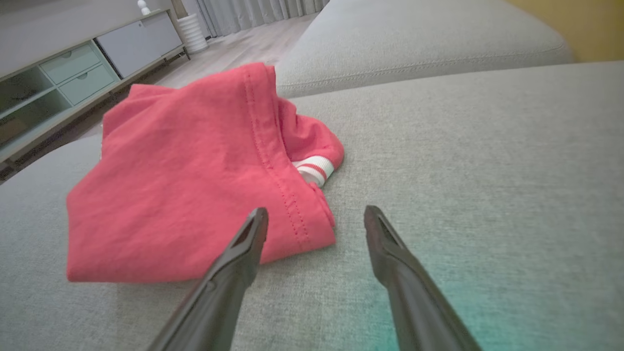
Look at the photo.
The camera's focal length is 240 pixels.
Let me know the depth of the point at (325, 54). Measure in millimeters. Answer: Somewhere near 475 millimeters.
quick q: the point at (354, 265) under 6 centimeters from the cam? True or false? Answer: False
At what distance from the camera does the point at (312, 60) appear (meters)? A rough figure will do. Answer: Around 0.48 meters.
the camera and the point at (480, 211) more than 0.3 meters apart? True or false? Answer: False
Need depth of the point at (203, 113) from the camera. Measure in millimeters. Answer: Somewhere near 148 millimeters.
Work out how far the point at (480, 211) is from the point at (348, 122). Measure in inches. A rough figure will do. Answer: Straight line: 5 inches.
